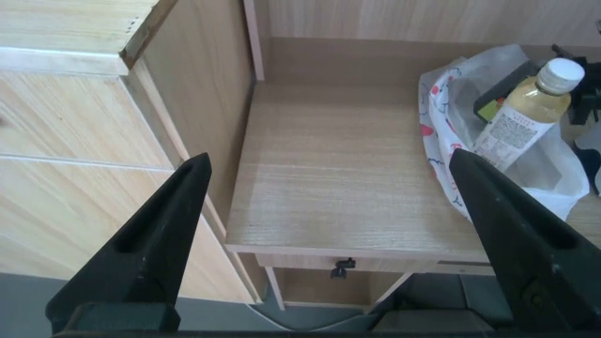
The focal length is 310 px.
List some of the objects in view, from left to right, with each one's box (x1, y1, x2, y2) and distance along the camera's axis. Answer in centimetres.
- wooden cabinet: [0, 0, 266, 303]; 26.2 cm
- wooden cabinet: [226, 0, 601, 309]; 44.8 cm
- white plastic bag: [418, 45, 589, 220]; 42.5 cm
- clear plastic bottle: [473, 58, 584, 171]; 36.0 cm

